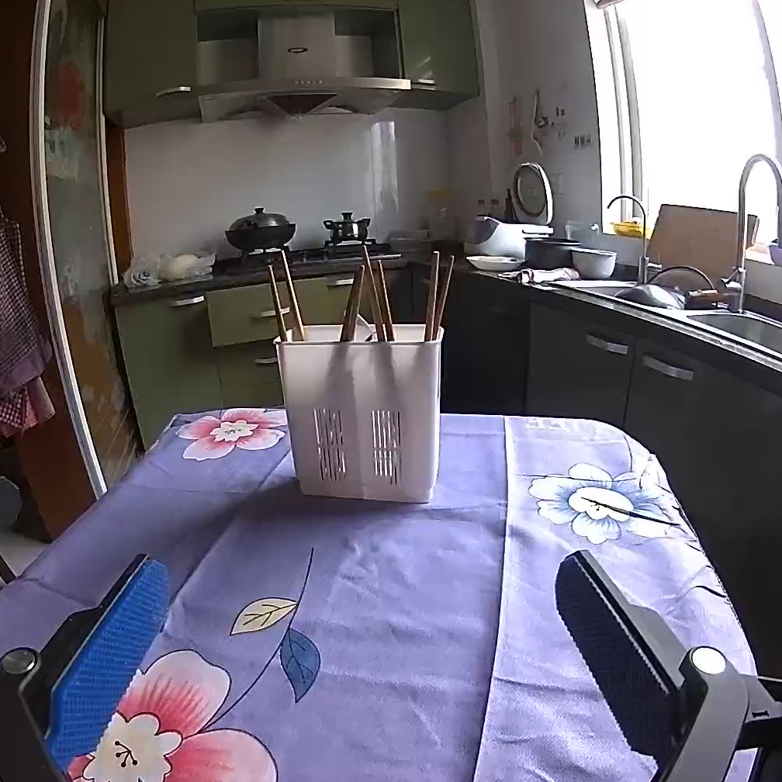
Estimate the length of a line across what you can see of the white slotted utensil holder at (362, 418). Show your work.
Physical span ≈ 13.6 cm
Edge pixels: (287, 410), (439, 414)
Span in the image = sqrt((439 - 287)^2 + (414 - 410)^2) = 152 px
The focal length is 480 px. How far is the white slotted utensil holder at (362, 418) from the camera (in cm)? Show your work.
Distance from the camera = focal length * physical span / span in the image = 480 * 13.6 / 152 = 42.9 cm
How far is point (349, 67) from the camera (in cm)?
200.7
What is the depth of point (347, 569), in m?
0.369
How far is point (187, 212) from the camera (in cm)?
212.2
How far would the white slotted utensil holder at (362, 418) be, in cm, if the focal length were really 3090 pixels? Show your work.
Distance from the camera = focal length * physical span / span in the image = 3090 * 13.6 / 152 = 276.5 cm
